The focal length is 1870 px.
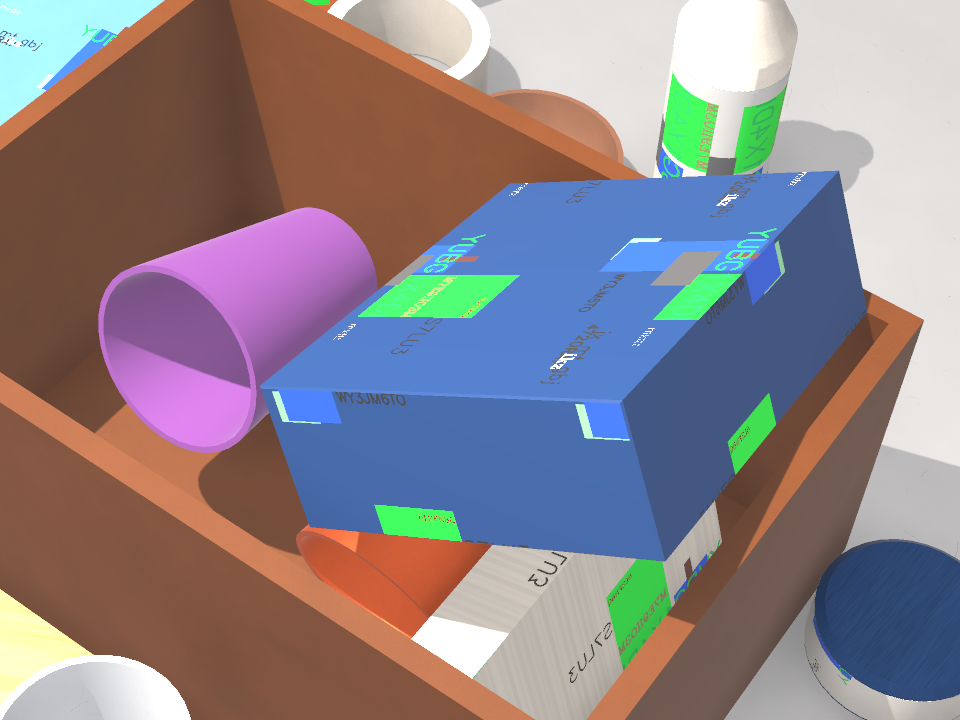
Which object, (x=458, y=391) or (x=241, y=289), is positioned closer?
(x=458, y=391)

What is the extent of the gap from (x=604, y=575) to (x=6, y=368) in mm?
311

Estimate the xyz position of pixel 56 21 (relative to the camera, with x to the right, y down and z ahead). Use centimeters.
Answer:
(-24.9, -19.9, 109.7)

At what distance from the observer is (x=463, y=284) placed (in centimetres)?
74.7

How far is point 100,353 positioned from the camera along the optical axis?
0.959 metres

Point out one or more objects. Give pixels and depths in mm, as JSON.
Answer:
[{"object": "box", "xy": [574, 363], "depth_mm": 652}]

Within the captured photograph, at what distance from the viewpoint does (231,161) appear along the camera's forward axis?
983 mm

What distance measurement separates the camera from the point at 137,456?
91.8cm

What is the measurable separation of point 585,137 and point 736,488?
24.3 centimetres

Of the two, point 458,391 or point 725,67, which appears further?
point 725,67

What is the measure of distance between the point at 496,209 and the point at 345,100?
124mm

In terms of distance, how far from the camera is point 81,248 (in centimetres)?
90.4

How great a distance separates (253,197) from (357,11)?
5.72 inches

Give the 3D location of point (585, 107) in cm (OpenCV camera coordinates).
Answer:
(5.9, -14.1, 104.3)

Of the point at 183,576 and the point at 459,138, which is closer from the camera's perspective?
the point at 183,576

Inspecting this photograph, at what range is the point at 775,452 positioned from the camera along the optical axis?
2.859 ft

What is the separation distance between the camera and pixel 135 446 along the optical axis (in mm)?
922

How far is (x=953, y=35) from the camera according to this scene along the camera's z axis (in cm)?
115.1
